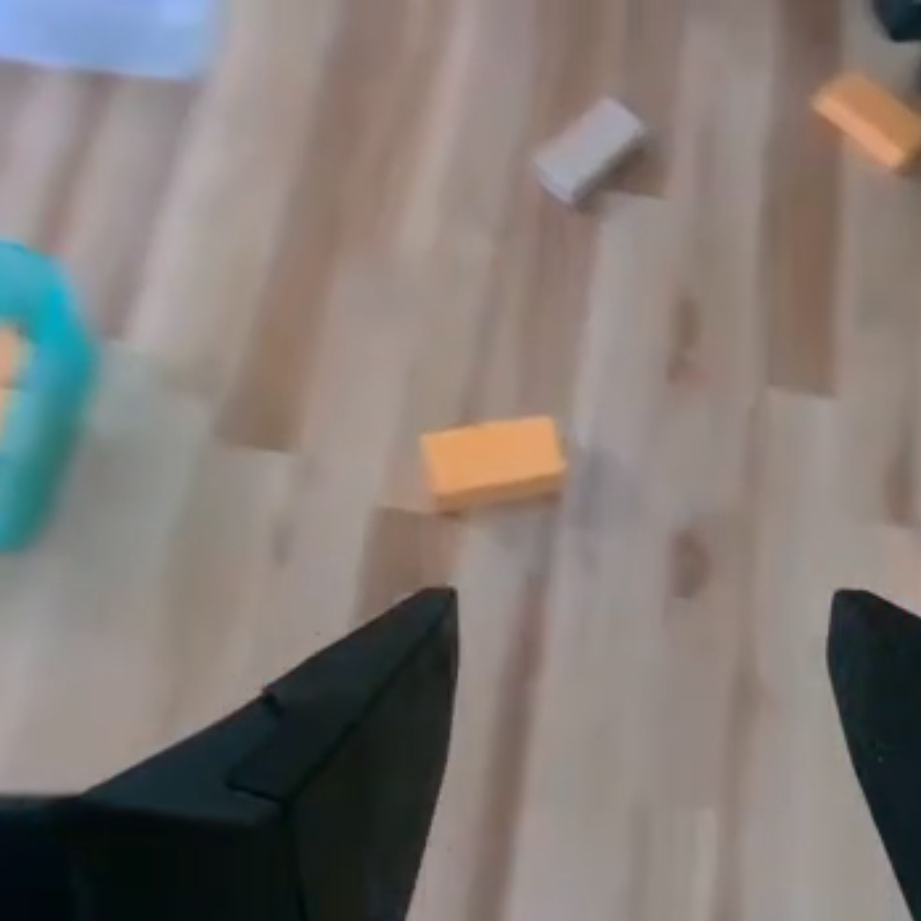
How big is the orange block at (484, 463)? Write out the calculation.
Real span ~ 6.4 cm
Edges: (424, 475), (564, 449)
Span in pixels = sqrt((564 - 424)**2 + (475 - 449)**2) = 142 px
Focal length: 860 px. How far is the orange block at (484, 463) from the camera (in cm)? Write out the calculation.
Depth = focal length * real span / span in pixels = 860 * 6.4 / 142 = 38.8 cm
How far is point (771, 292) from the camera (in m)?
0.458
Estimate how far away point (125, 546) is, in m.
0.389
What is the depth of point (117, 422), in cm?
40.5
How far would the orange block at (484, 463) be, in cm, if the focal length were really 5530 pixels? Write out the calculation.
Depth = focal length * real span / span in pixels = 5530 * 6.4 / 142 = 249.2 cm
